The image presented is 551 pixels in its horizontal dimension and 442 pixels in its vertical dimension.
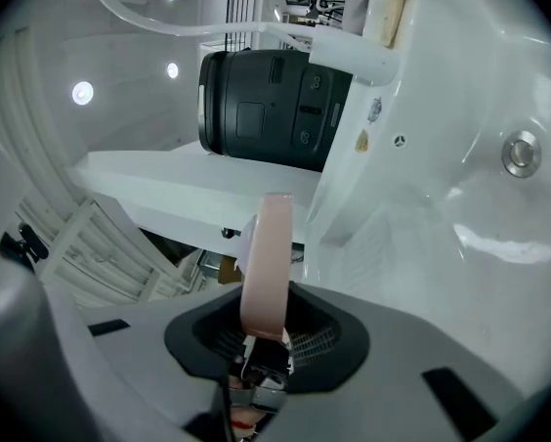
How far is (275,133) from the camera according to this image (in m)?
0.585

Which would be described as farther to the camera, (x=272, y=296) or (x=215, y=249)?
(x=215, y=249)

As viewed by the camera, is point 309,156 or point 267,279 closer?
point 267,279

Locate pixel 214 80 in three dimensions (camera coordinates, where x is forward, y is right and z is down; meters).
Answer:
(0.456, -0.263, -0.607)

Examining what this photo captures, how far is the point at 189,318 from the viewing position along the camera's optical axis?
0.056m

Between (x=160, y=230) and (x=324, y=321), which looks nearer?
(x=324, y=321)

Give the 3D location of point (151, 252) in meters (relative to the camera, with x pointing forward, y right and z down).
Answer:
(1.853, -1.901, 0.511)

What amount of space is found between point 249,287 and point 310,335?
4.9 cm

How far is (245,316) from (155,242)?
104.53 inches

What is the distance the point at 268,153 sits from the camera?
651 millimetres

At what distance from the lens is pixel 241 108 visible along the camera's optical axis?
53.3 centimetres

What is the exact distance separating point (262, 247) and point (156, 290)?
3.300 m

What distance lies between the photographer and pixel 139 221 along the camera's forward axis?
1.487 meters

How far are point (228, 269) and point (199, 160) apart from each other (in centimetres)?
112.4

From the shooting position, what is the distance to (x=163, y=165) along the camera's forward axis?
21.82 inches

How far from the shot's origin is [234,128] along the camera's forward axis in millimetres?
595

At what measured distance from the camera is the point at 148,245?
1.753m
